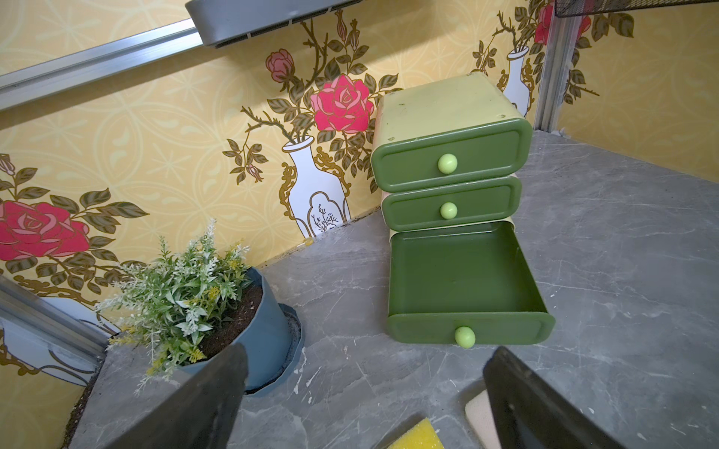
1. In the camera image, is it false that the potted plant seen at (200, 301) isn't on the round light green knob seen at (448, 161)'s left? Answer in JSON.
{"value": "yes"}
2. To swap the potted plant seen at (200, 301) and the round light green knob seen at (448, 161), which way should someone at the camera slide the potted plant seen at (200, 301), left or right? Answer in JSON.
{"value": "right"}
